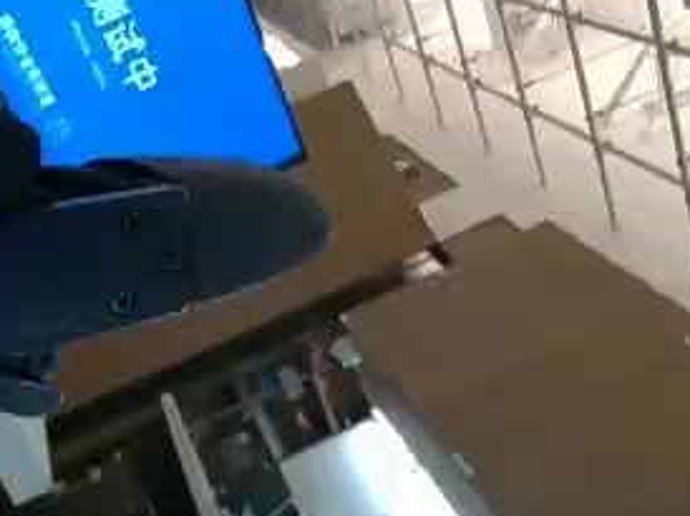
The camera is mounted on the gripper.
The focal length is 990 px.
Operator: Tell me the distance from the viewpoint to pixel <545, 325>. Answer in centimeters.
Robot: 333.1 cm.
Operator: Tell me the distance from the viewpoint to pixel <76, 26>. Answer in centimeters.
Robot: 116.9 cm.
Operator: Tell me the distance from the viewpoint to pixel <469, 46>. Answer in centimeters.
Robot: 489.2 cm.
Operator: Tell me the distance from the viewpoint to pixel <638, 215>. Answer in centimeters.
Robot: 408.1 cm.
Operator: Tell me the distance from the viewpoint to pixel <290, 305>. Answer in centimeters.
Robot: 380.3 cm.
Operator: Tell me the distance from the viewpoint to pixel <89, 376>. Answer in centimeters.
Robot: 359.2 cm.
